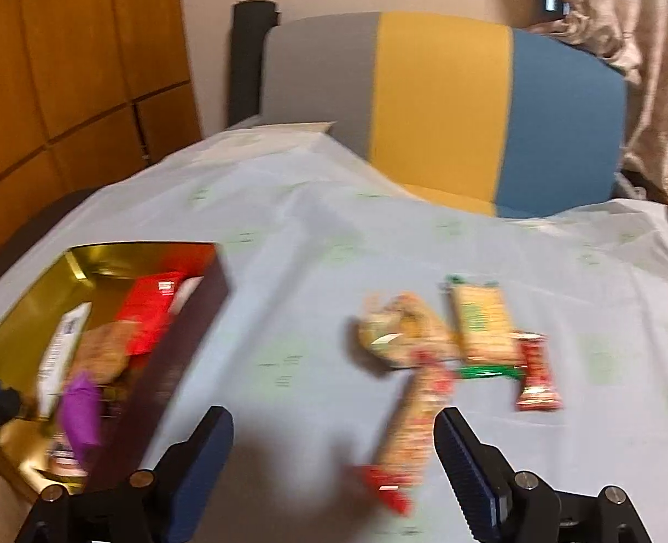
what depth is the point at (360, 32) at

About 31.7 inches from the camera.

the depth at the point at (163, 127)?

Roughly 46.8 inches.

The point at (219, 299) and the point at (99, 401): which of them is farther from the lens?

Farther: the point at (219, 299)

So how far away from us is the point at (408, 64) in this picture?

Depth: 31.5 inches.

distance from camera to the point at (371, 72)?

The camera is 33.2 inches from the point at (371, 72).

